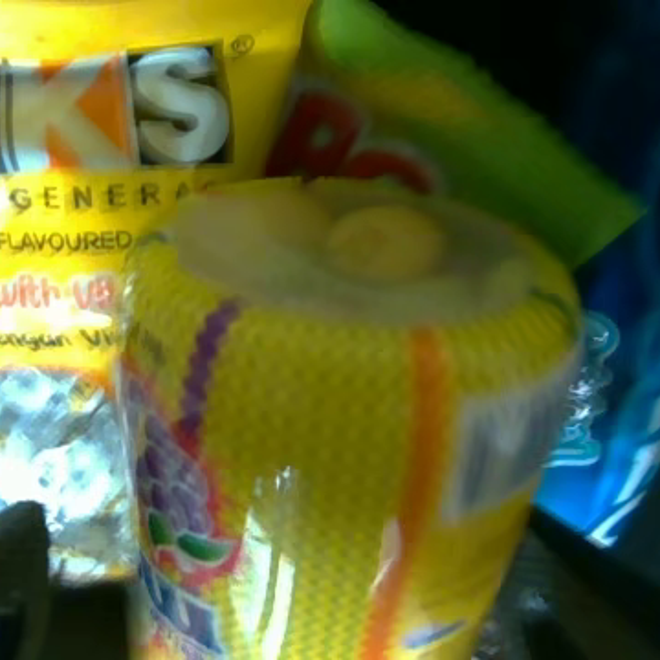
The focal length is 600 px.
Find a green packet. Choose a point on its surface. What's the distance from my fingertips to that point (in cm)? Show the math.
Where the fingertips would meet: pixel (259, 545), depth: about 9.5 cm
Green packet: pixel (402, 116), depth: about 9.0 cm
Ahead = object depth - fingertip depth = 9.0 - 9.5 = -0.5 cm
Right of the fingertips: about 2.2 cm
Down from the fingertips: about -6.7 cm
Total distance = sqrt(ahead^2 + right^2 + down^2) = sqrt((-0.5)^2 + 2.2^2 + (-6.7)^2) = 7.1 cm
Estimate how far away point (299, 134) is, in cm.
10.3
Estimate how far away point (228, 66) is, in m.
0.09
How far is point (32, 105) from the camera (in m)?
0.08
